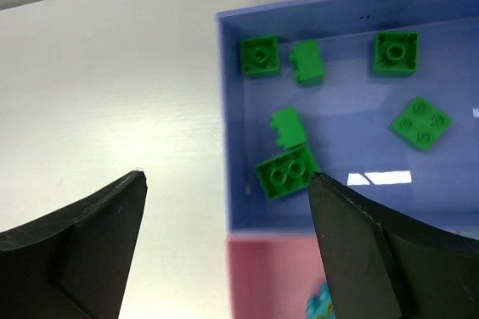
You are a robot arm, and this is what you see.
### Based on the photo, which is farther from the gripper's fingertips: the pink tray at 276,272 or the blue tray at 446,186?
blue tray

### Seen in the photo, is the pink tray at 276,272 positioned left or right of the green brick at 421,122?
left

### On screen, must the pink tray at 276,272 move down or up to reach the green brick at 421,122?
up

